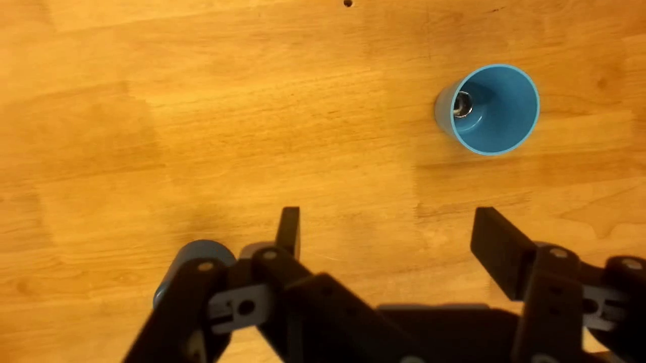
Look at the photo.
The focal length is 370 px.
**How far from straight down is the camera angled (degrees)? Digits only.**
12

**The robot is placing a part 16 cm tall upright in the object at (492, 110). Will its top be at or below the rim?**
No

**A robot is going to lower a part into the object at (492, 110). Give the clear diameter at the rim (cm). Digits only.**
7

